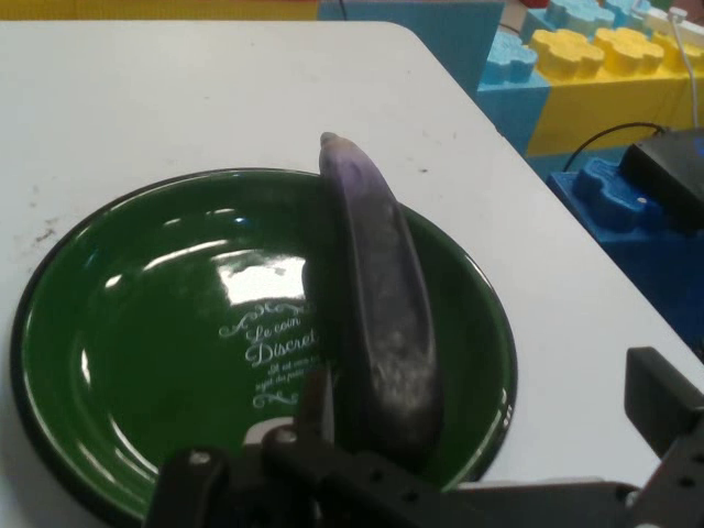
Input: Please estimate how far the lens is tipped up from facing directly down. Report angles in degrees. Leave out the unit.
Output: 47
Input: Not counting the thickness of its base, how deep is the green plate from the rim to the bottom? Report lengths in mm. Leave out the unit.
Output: 30
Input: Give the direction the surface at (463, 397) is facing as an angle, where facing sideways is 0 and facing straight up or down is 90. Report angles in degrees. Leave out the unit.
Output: 41
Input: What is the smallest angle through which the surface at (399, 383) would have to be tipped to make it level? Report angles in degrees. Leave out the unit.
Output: 22
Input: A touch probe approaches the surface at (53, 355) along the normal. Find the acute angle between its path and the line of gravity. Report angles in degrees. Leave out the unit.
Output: 54
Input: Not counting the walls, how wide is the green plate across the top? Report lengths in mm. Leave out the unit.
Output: 210
